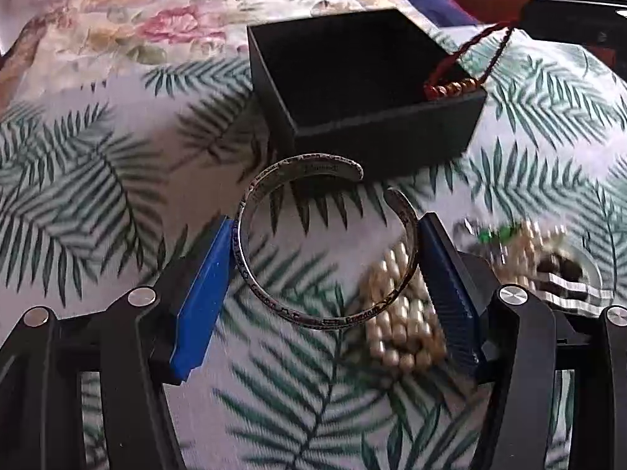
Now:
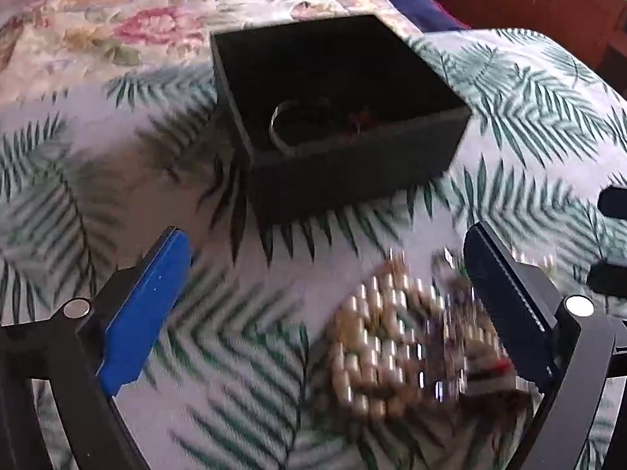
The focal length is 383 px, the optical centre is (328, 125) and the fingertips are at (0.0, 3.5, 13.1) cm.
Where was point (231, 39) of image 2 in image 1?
[264, 30]
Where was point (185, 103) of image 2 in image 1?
[222, 90]
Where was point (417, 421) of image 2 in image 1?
[443, 373]
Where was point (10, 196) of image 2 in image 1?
[54, 178]
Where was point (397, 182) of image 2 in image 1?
[421, 160]
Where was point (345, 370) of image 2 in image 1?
[378, 325]
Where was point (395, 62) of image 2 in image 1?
[417, 52]
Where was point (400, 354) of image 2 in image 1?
[426, 311]
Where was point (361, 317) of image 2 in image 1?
[392, 278]
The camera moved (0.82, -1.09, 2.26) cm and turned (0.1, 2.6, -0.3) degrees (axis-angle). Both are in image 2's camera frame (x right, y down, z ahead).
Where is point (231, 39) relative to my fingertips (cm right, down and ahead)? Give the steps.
Same point in image 1: (264, 30)
Lens distortion: too large to triangulate
Depth ≈ 24.9 cm
Right of the camera ≈ -6.6 cm
Down from the camera ≈ -5.9 cm
Offset = (right, down, depth) − fingertips = (-6.6, -5.9, 24.9) − (0.0, 3.5, 13.1) = (-6.6, -9.4, 11.8) cm
If I closed now, would that point be between the fingertips? no
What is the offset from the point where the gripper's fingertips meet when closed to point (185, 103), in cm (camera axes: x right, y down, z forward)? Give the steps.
Same point in image 1: (222, 90)
Lens distortion: too large to triangulate
Depth ≈ 27.5 cm
Right of the camera ≈ -10.8 cm
Down from the camera ≈ -1.7 cm
Offset = (right, down, depth) − fingertips = (-10.8, -1.7, 27.5) − (0.0, 3.5, 13.1) = (-10.8, -5.2, 14.4) cm
If I closed now, would that point be between the fingertips? no
